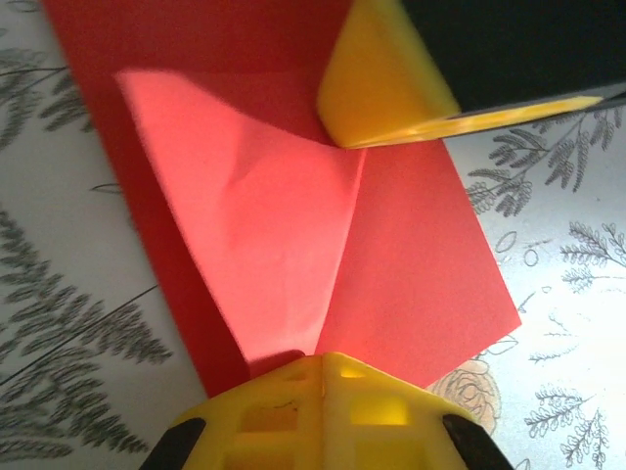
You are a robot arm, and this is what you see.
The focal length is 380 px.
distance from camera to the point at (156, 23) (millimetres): 99
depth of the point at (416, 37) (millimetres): 75
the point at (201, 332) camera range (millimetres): 89
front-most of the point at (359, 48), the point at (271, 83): point at (359, 48)
